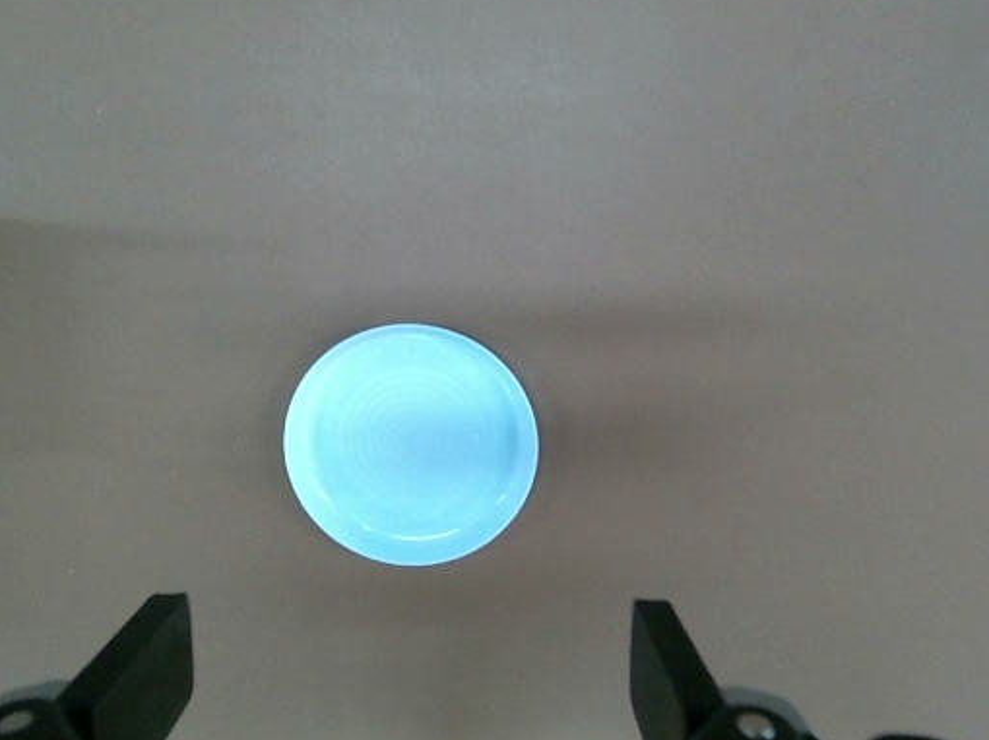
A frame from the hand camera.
the plate at pixel (410,434) from gripper fingertips:
0.396 m
